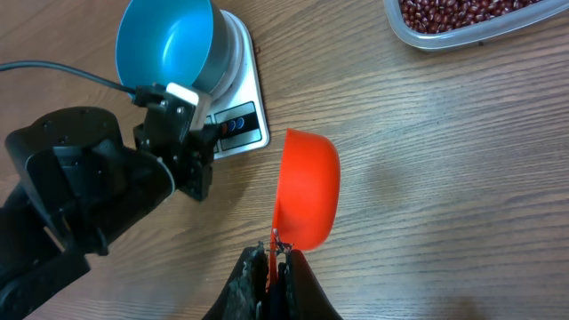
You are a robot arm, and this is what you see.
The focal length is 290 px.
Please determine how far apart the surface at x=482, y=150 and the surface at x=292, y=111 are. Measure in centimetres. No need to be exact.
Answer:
22 centimetres
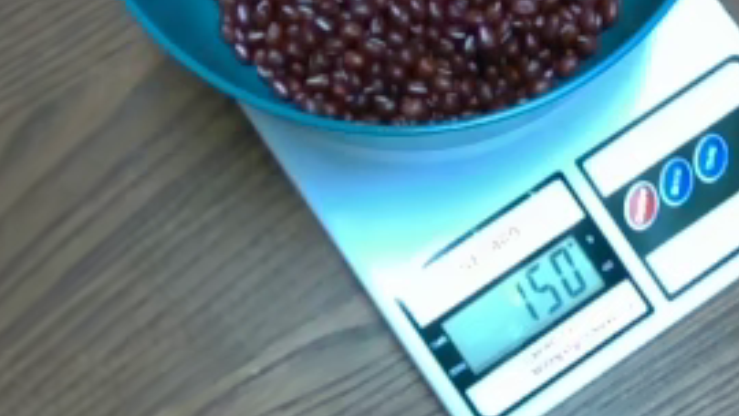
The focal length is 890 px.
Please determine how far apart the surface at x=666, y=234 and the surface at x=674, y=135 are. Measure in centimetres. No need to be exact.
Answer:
3 centimetres
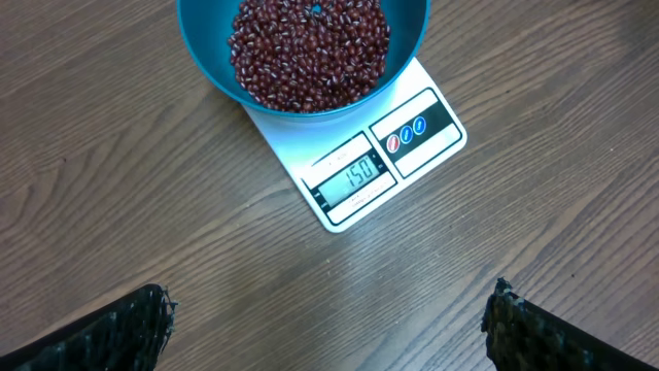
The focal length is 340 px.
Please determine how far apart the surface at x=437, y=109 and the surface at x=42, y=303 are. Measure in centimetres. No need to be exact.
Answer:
39 centimetres
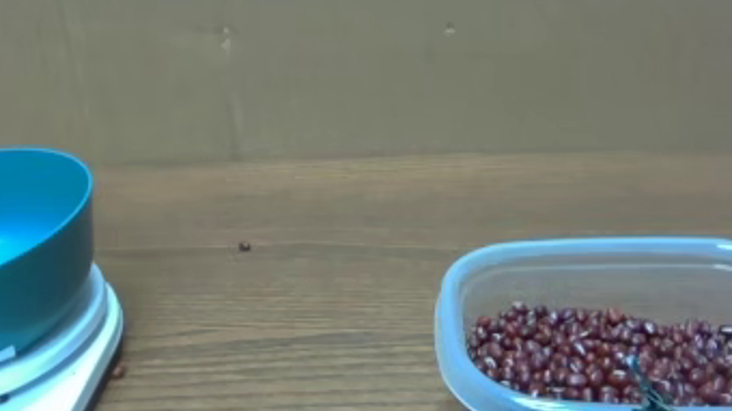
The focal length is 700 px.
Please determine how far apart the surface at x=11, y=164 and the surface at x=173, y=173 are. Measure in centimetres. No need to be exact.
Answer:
22 centimetres
